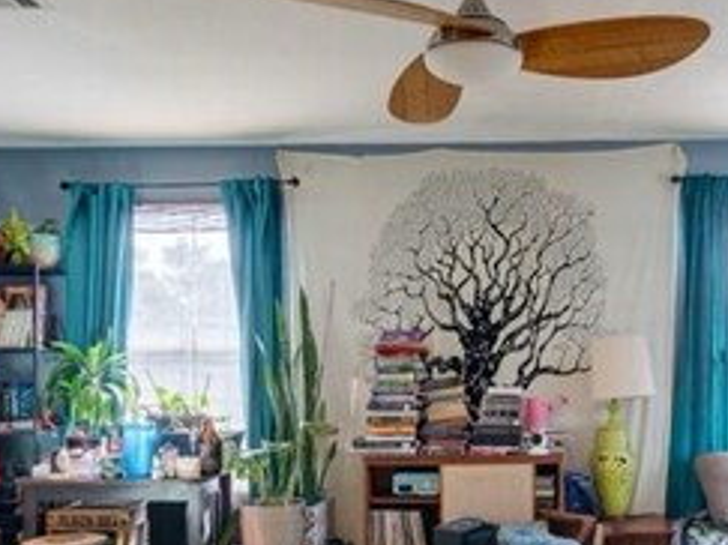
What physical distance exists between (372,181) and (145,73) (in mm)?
1362

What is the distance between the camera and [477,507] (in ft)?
12.1

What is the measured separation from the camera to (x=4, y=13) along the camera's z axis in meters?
3.05

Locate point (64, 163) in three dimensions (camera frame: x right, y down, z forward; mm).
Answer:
(-1583, -567, 4837)

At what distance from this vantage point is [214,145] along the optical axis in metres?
4.69

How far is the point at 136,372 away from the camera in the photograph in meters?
4.62

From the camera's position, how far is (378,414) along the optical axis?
160 inches

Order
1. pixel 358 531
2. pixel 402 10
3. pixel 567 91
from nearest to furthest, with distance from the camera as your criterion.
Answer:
pixel 402 10 < pixel 567 91 < pixel 358 531

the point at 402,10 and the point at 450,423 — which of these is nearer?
the point at 402,10

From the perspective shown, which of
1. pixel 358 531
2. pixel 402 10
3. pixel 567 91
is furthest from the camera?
pixel 358 531

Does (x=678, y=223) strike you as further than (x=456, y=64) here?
Yes

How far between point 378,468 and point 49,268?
6.67 ft

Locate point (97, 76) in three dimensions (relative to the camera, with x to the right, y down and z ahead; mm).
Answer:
(-1046, -779, 3628)

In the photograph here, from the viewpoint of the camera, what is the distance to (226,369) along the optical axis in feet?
14.9

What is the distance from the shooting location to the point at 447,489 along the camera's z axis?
3734 millimetres

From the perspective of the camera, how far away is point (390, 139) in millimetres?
4521

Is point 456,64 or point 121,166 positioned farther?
point 121,166

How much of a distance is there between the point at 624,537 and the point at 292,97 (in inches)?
102

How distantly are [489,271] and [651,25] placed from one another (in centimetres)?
229

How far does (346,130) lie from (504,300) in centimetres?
122

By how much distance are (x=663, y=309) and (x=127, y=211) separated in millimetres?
2929

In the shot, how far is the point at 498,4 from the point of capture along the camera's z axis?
2714mm

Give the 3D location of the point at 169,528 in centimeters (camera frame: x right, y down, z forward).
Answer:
(-97, 134, 428)
